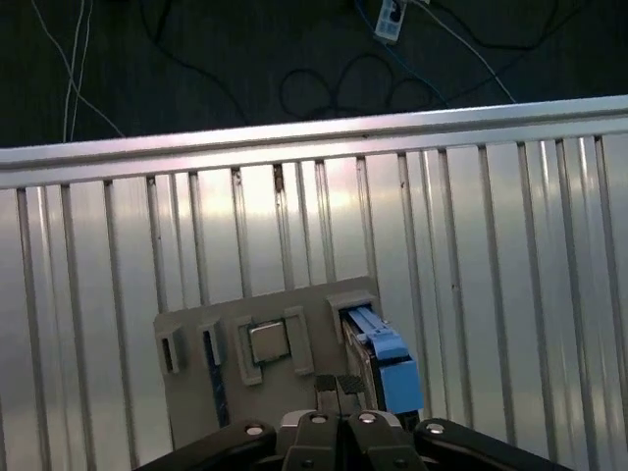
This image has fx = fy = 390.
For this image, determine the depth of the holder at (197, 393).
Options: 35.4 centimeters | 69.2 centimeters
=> 35.4 centimeters
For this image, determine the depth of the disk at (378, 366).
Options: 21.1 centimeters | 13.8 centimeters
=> 21.1 centimeters
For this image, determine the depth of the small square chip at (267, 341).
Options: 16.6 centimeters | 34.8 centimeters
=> 34.8 centimeters
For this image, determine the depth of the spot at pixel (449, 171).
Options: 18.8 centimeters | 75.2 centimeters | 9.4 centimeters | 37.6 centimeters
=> 37.6 centimeters
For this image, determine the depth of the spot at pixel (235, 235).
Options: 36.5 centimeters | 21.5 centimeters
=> 36.5 centimeters
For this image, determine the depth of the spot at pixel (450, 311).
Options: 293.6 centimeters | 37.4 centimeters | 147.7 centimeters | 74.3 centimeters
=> 37.4 centimeters
